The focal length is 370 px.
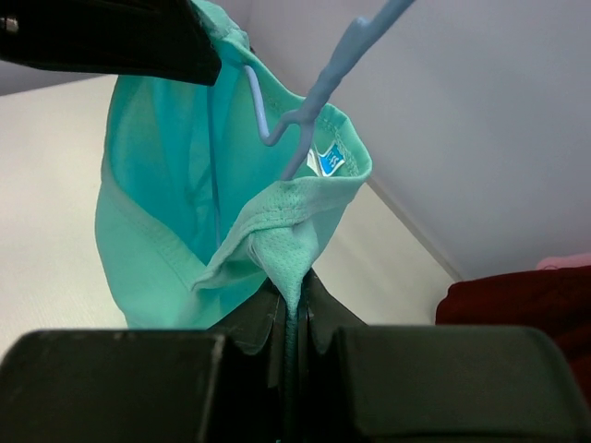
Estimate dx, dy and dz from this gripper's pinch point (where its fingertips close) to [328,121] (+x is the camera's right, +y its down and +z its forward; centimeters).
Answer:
(1.8, -6.9, 3.0)

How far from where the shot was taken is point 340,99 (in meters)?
0.676

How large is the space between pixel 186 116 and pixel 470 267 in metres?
0.568

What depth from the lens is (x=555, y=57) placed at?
407 mm

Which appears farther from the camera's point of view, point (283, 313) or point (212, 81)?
point (212, 81)

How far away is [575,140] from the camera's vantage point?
0.424 m

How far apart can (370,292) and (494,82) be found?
332 millimetres

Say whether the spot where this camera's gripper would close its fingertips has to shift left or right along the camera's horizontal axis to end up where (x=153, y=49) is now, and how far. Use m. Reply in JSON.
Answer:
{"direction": "left", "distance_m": 0.052}

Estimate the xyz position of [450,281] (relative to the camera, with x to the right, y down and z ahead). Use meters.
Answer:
(0.263, 0.103, 0.604)

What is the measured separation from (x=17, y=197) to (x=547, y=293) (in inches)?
26.21

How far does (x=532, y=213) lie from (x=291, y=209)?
0.505m

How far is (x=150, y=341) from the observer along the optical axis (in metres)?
0.032

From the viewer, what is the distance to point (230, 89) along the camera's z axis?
0.582 feet

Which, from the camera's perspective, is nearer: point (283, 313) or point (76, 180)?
point (283, 313)

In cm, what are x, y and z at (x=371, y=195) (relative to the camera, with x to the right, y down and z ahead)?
(14.5, -4.5, 66.4)

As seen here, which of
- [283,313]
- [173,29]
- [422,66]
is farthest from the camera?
[422,66]

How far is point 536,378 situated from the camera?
30 millimetres

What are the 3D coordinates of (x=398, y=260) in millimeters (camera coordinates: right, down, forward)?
(175, 67, 599)

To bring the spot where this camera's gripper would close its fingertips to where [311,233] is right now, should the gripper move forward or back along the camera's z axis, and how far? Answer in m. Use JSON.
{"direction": "back", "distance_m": 0.023}

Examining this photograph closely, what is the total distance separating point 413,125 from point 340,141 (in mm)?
457

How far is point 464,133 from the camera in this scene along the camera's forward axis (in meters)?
0.525

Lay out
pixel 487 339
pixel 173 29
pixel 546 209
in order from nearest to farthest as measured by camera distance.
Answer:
pixel 487 339, pixel 173 29, pixel 546 209

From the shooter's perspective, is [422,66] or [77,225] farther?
[422,66]

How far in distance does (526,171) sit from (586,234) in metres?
0.107

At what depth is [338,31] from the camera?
0.617m

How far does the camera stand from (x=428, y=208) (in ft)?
2.054

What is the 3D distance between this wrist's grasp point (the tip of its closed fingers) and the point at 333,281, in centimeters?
40.5
